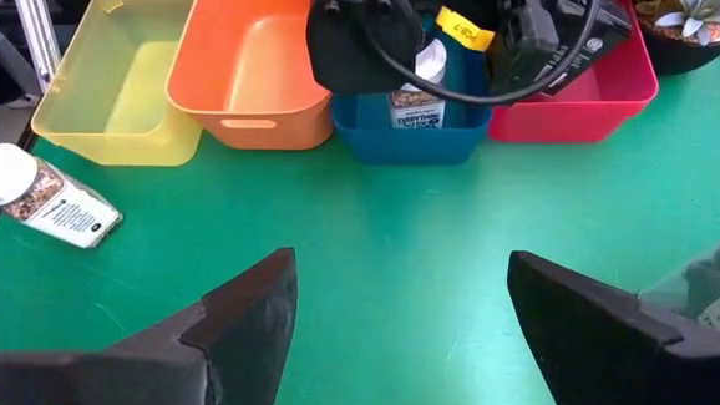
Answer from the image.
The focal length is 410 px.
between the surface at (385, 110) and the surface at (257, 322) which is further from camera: The surface at (385, 110)
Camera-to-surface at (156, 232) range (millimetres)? 375 mm
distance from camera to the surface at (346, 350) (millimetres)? 317 mm
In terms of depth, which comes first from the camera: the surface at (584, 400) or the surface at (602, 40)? The surface at (584, 400)
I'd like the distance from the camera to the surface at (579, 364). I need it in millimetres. 77 mm
